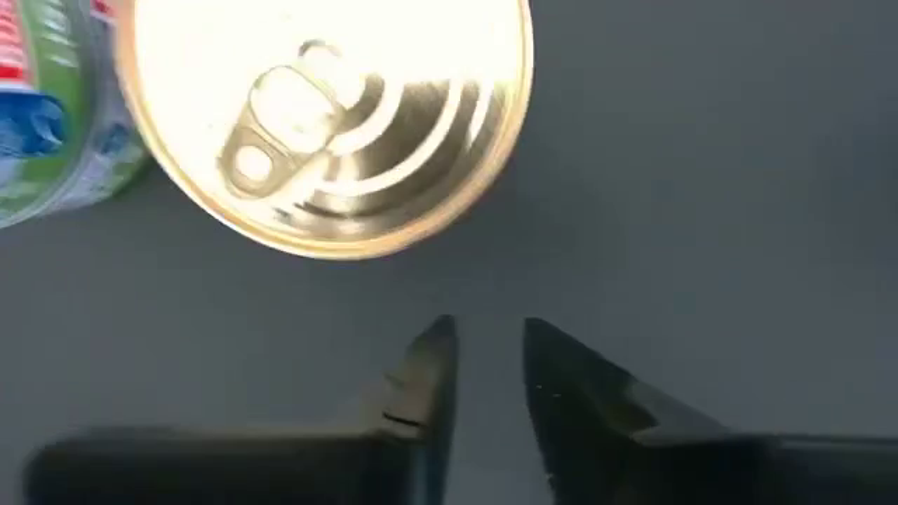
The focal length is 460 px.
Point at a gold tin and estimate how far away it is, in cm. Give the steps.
Location: (329, 111)
Edges: (141, 129), (519, 129)
Apparent size = 519 - 141 = 378 px
Real size ≈ 8.2 cm
Depth = focal length · real size / apparent size = 460 · 8.2 / 378 = 10.0 cm
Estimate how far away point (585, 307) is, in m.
0.159
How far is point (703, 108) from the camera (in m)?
0.142
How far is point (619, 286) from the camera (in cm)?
15.7
